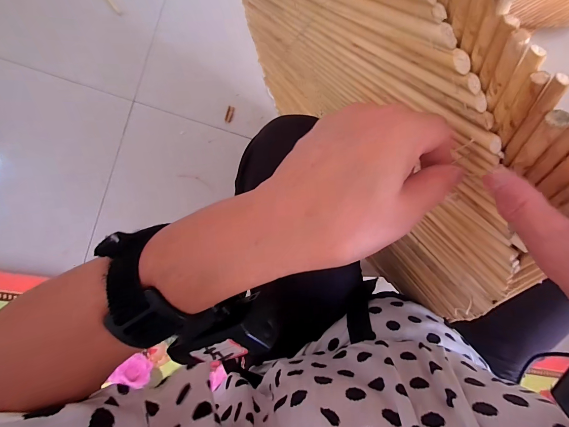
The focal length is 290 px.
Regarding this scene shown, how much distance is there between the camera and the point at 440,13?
143mm

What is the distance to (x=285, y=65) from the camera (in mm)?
438

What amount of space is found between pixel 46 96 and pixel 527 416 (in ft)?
4.76

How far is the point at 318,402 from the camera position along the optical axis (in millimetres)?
228

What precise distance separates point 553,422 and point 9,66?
4.711 ft

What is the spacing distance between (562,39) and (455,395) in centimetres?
116.2

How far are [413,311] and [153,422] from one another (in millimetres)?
324

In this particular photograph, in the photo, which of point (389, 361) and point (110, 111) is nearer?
point (389, 361)

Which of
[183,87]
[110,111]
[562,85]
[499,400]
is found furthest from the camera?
[110,111]

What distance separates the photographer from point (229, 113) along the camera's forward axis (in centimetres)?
72.5

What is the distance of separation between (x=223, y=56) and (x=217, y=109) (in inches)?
4.89

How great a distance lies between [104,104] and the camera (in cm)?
131.3

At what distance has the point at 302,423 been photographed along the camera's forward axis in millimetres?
212

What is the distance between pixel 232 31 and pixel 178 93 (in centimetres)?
19.6

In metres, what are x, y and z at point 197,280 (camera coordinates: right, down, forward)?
(-0.040, 0.031, 0.136)

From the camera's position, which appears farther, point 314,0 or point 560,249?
point 314,0

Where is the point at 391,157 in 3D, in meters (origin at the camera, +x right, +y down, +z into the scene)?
(0.047, -0.025, 0.123)

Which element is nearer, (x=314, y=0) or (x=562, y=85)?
(x=562, y=85)

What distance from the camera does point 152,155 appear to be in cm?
72.5

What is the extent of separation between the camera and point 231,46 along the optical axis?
0.69 m

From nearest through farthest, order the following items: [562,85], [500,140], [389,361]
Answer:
[562,85] < [500,140] < [389,361]

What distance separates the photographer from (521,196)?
5.61 inches

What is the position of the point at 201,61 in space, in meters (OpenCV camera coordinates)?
(-0.198, -0.368, 0.699)
